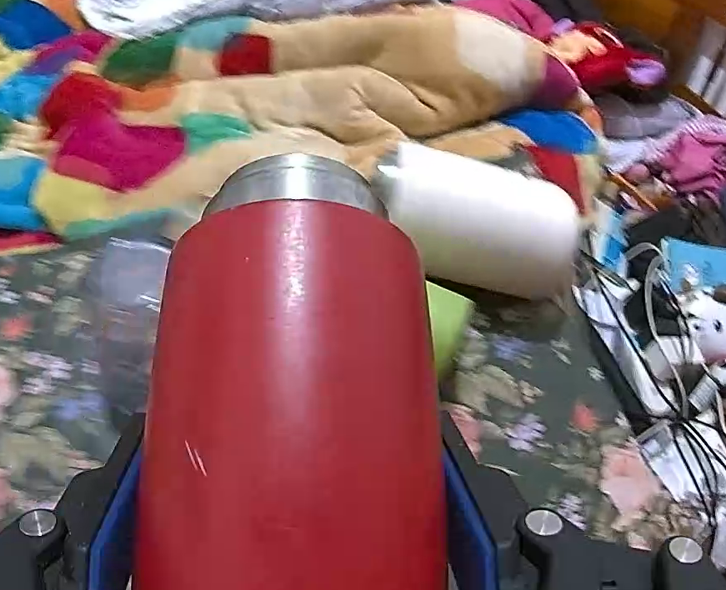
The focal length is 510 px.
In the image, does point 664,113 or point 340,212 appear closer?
point 340,212

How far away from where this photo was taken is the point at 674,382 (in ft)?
1.855

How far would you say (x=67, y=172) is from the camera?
0.460 metres

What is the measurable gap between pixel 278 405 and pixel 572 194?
0.685 meters

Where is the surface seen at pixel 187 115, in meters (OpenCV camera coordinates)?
(-0.219, -0.231, 0.598)

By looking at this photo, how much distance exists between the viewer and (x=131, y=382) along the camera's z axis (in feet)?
0.784

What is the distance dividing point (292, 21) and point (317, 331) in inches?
30.12

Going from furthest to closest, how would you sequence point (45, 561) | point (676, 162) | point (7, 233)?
point (676, 162)
point (7, 233)
point (45, 561)

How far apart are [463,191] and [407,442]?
253 mm

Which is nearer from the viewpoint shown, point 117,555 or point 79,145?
point 117,555

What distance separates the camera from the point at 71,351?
0.274 meters

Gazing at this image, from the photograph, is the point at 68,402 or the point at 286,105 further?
the point at 286,105

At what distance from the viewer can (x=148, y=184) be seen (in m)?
0.488

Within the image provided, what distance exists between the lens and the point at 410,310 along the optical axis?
0.308 ft

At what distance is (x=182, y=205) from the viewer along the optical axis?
46.3 centimetres

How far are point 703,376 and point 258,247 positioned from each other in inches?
27.39

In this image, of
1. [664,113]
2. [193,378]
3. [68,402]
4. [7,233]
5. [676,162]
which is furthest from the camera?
[664,113]

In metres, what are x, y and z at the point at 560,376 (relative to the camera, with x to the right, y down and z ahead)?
(0.140, 0.056, 0.340)

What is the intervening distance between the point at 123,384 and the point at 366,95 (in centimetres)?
51.6

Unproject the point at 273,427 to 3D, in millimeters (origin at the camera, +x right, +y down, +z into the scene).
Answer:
(-13, 20, 74)

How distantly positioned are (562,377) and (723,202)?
0.748 m

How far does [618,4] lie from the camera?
116.8cm

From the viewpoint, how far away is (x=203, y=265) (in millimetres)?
88
